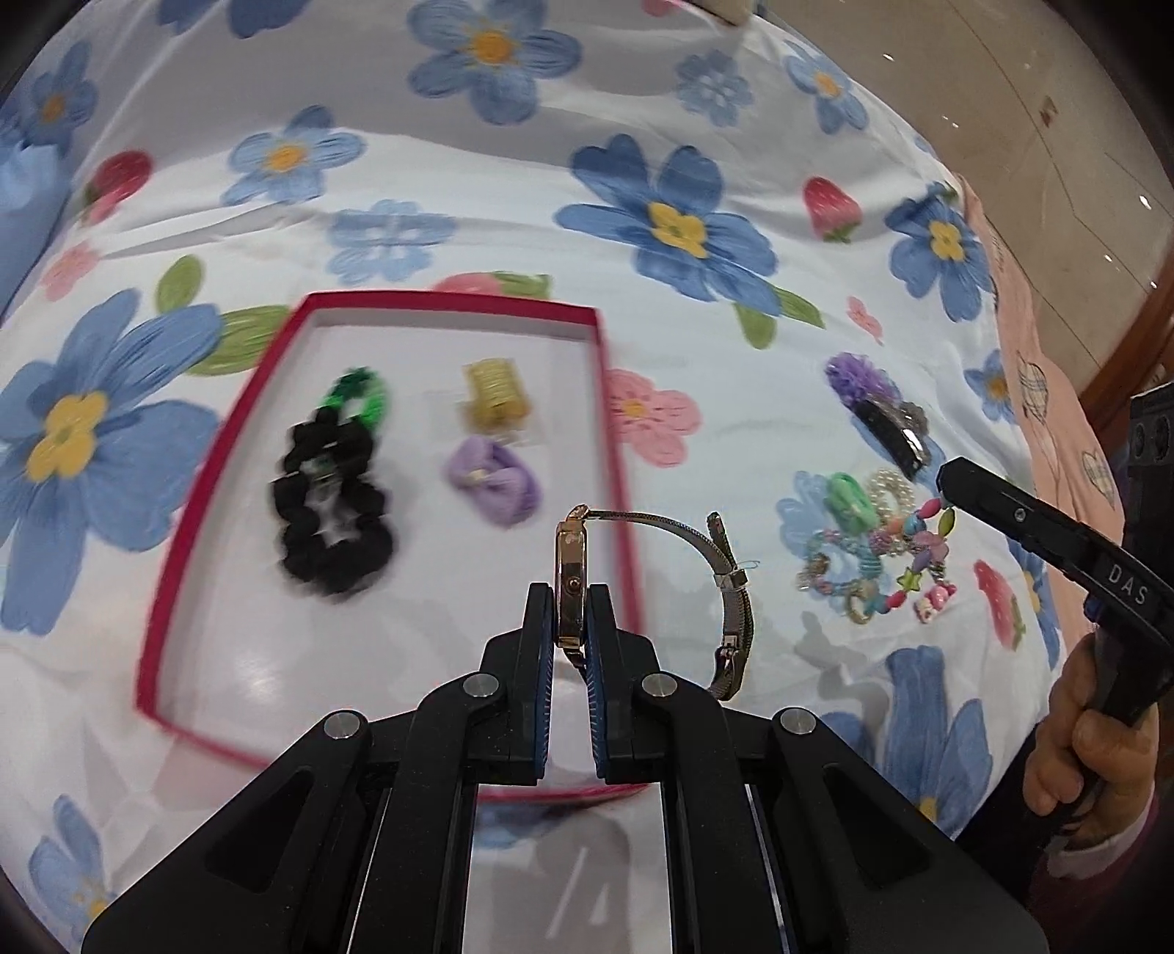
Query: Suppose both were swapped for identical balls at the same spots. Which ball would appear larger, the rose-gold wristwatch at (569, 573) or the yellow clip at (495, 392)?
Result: the rose-gold wristwatch
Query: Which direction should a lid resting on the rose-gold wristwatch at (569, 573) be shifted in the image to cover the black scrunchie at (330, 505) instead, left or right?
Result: left
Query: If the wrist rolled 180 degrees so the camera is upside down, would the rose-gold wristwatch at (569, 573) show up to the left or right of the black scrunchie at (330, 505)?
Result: left
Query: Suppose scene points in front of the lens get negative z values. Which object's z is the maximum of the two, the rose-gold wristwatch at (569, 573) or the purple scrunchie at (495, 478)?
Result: the rose-gold wristwatch
